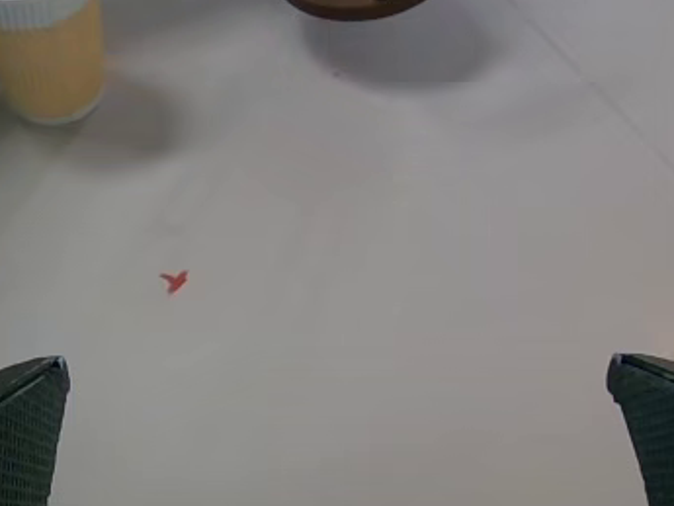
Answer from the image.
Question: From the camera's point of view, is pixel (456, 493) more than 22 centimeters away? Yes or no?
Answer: Yes.

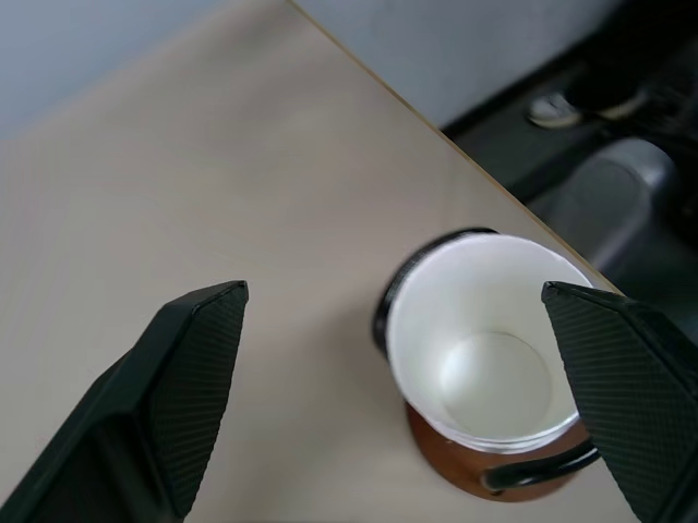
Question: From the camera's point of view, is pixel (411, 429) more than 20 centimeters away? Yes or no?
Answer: Yes.

